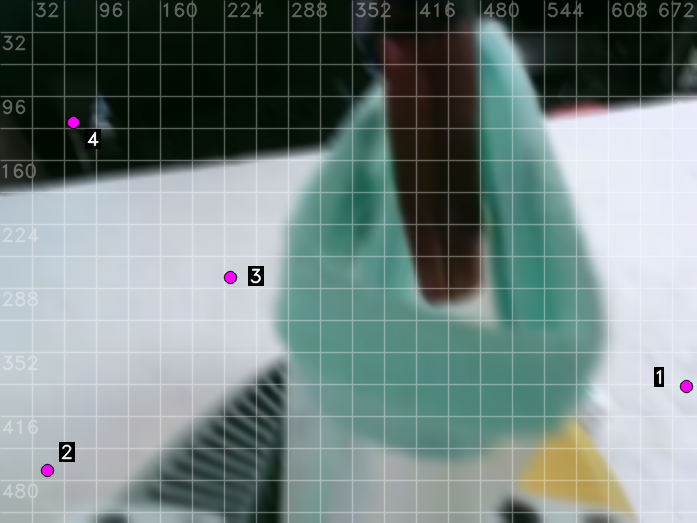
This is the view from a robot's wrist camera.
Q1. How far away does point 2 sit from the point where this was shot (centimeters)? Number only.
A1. 23.8

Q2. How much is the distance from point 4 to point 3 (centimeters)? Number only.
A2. 116.0

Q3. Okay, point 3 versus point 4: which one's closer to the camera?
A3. point 3

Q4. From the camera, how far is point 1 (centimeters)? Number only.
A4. 28.6

